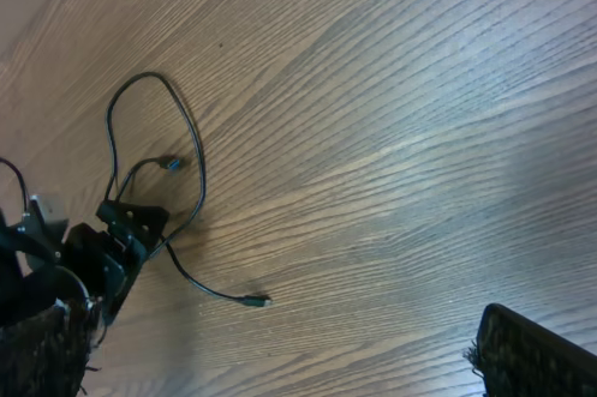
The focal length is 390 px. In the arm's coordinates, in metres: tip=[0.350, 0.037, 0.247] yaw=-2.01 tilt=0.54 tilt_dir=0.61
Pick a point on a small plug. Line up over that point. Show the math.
Small plug: pixel (255, 301)
Going straight down, the gripper lands at: (436, 176)
Error right in the image ≈ -0.178 m
Error up in the image ≈ -0.153 m
Image right, in the arm's axes = (cos(yaw), sin(yaw)) = (cos(-2.01), sin(-2.01)) = (-0.425, -0.905)
Image up, in the arm's axes = (-sin(yaw), cos(yaw)) = (0.905, -0.425)
Move = error right × image right + error up × image up = -0.178 × (-0.425, -0.905) + (-0.153) × (0.905, -0.425) = (-0.063, 0.226) m
Goal = tip + move = (0.350, 0.037) + (-0.063, 0.226) = (0.287, 0.263) m
Length of the move = √((-0.063)² + 0.226²) = 0.235 m
Lined up before moving (within 0.02 m)? 0.235 ≥ 0.02, so no
